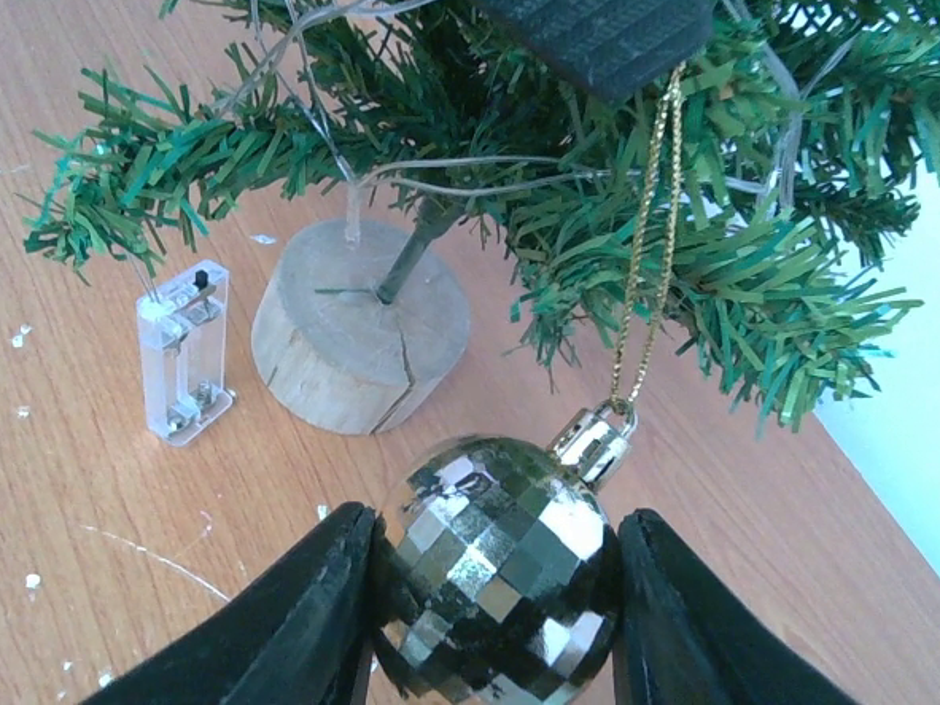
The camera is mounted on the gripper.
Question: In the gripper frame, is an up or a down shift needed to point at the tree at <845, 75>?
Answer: Up.

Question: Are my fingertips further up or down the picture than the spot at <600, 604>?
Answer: Up.

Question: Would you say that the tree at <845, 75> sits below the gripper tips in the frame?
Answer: No.

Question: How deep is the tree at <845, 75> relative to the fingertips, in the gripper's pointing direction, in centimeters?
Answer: Approx. 9.8 centimeters.

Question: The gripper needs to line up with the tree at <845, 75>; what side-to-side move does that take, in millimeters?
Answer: Right 86 millimeters.

